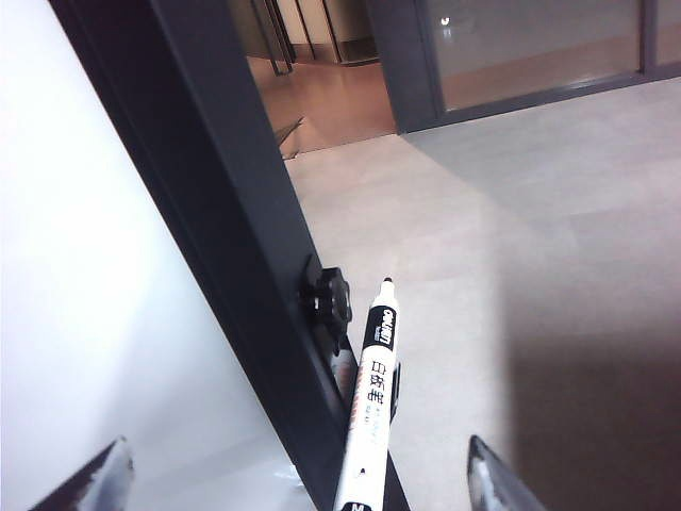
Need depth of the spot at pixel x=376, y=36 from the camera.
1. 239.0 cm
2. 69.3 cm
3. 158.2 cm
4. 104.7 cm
1.
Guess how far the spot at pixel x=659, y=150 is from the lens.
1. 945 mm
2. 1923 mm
2.
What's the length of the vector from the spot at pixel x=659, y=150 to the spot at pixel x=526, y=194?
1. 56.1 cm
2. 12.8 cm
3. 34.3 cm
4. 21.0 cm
1.
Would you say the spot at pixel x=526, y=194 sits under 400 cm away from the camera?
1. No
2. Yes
2.
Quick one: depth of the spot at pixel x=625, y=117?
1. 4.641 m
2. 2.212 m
2.
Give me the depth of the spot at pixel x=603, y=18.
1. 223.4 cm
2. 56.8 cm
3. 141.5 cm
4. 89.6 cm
1.
